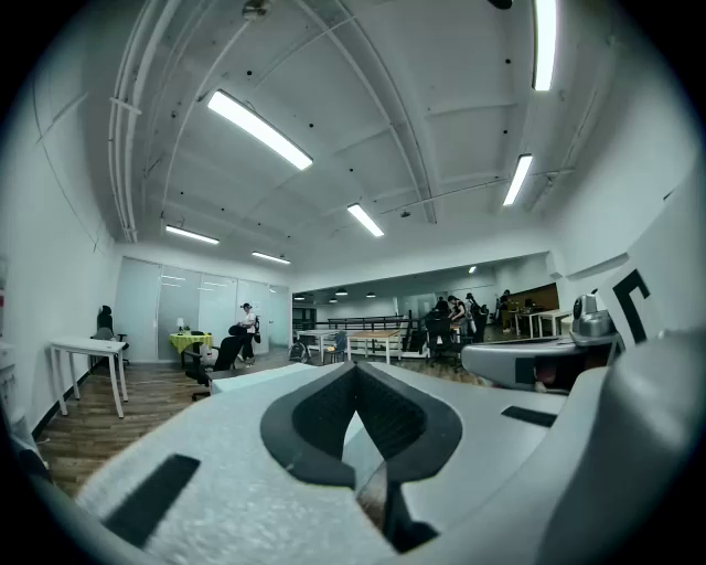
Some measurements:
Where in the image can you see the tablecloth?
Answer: (256, 377)
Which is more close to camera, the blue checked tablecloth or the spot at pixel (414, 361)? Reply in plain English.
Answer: I don't see a blue checked tablecloth.
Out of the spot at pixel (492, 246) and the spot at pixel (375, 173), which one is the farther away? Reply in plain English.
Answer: The spot at pixel (492, 246) is deeper.
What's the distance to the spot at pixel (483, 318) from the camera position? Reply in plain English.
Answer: Roughly 2.52m from the viewpoint.
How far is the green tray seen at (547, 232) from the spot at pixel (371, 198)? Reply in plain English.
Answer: I don't see the green tray anywhere in the frame.
